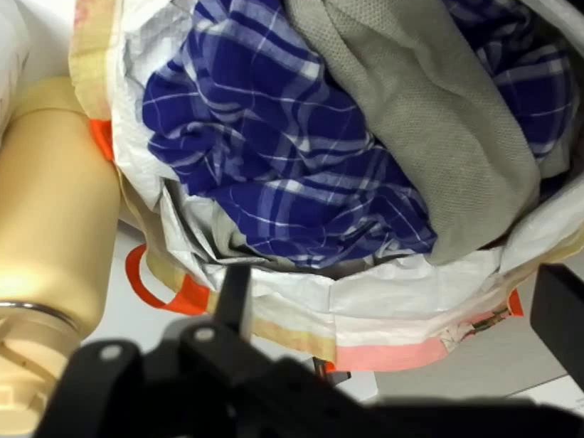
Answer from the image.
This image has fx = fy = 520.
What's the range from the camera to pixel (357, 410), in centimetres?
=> ~8.5 cm
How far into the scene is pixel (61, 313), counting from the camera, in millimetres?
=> ~303 mm
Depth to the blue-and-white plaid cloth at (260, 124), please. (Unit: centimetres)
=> ~30.1 cm
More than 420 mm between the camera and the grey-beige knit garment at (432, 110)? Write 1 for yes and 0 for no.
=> 0
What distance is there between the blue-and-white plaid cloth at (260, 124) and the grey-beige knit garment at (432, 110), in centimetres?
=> ~11.0 cm
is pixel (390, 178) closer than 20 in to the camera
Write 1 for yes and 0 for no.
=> 1
